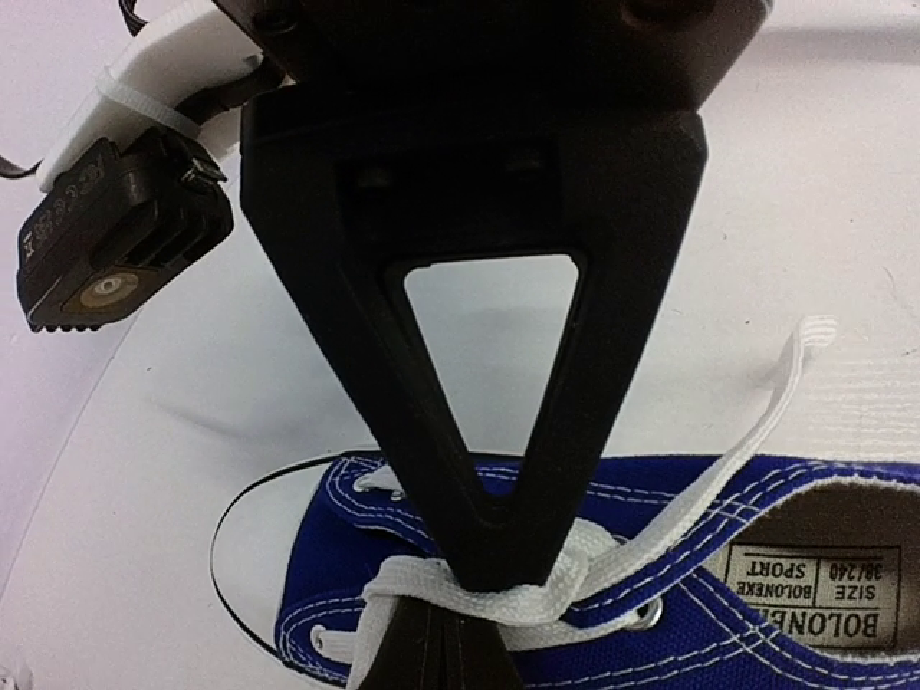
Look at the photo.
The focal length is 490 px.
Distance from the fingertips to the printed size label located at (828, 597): 0.097 metres.
